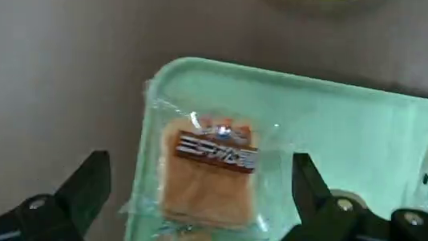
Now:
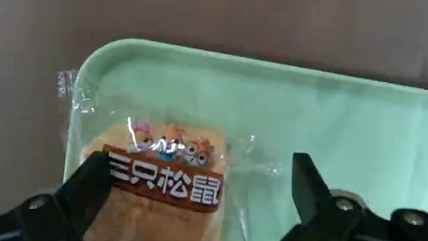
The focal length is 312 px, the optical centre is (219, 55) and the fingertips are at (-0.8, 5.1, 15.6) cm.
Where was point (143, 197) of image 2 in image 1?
[205, 163]
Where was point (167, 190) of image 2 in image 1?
[222, 159]
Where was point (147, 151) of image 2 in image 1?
[209, 134]
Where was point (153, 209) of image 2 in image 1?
[212, 171]
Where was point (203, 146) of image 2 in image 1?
[246, 131]
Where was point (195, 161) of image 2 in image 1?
[241, 140]
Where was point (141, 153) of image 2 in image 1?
[204, 135]
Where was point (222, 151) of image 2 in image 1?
[258, 134]
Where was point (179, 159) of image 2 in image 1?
[230, 139]
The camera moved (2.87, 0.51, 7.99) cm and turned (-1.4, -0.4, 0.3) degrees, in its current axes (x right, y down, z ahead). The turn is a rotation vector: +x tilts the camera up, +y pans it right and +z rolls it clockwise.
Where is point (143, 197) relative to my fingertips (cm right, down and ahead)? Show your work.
In image 1: (205, 163)
Lens distortion: small
Without the rotation = (205, 163) rotated by (1.4, 0.4, -0.3) degrees = (208, 155)
Parallax in x = 208 - 143 = 65 px
Pixels from centre = 208 - 219 = -11 px
Depth = (focal length × move right - pixels from centre × move ahead) / parallax = (312 × 2.87 - (-11) × 7.99) / 65 = (895.44 - (-87.89)) / 65 = 983.33 / 65 = 15.1 cm
Right of the camera = (x - centre x) × depth / focal length = (143 - 219) × 15.1 / 312 = -3.7 cm
Down from the camera = (y - centre y) × depth / focal length = (197 - 55) × 15.1 / 312 = 6.9 cm
From the fingertips = (right, down, depth) - fingertips = (-3.7, 6.9, 15.1) - (-0.8, 5.1, 15.6) = (-2.9, 1.8, -0.5) cm
Between the fingers? maybe
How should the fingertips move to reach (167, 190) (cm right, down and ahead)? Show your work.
In image 1: (222, 159)
Lens distortion: small
Without the rotation = (222, 159) rotated by (1.4, 0.4, -0.3) degrees = (225, 151)
Parallax in x = 225 - 167 = 58 px
Pixels from centre = 225 - 219 = 6 px
Depth = (focal length × move right - pixels from centre × move ahead) / parallax = (312 × 2.87 - 6 × 7.99) / 58 = (895.44 - 47.94) / 58 = 847.5 / 58 = 14.6 cm
Right of the camera = (x - centre x) × depth / focal length = (167 - 219) × 14.6 / 312 = -2.4 cm
Down from the camera = (y - centre y) × depth / focal length = (190 - 55) × 14.6 / 312 = 6.3 cm
From the fingertips = (right, down, depth) - fingertips = (-2.4, 6.3, 14.6) - (-0.8, 5.1, 15.6) = (-1.6, 1.2, -1.0) cm
Between the fingers? maybe
